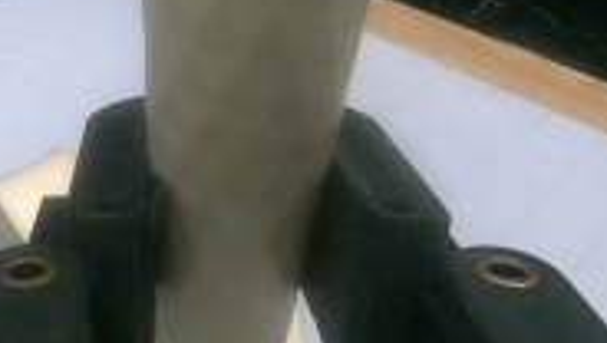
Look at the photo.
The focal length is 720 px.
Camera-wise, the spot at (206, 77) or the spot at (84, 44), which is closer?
The spot at (206, 77)
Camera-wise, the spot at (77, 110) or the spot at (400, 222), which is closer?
The spot at (400, 222)
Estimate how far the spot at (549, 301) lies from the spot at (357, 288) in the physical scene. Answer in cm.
1.9 centimeters
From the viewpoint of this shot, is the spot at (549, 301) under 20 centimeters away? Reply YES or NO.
YES
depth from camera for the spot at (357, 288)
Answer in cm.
8.1 centimeters
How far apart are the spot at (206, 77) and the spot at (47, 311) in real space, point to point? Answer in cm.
2.8 centimeters
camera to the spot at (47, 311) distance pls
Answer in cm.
6.3 centimeters
